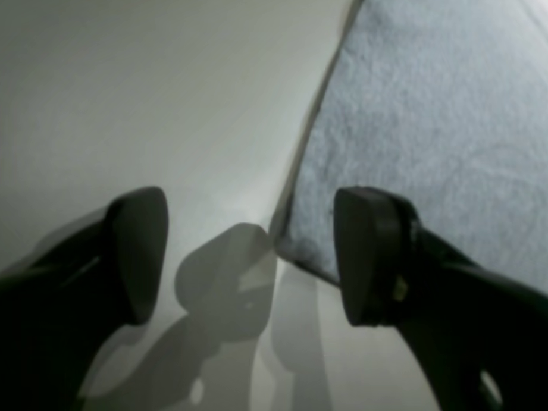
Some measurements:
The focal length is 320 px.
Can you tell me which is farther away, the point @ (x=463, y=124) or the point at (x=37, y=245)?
The point @ (x=463, y=124).
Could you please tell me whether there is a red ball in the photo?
No, there is no red ball in view.
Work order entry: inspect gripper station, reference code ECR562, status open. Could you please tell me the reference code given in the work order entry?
ECR562
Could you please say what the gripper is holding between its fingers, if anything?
Nothing; it is open.
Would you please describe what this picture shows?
Two dark gripper fingers are open over a pale, smooth surface, with a piece of grey-blue fabric lying on the right side and shadows falling across the scene.
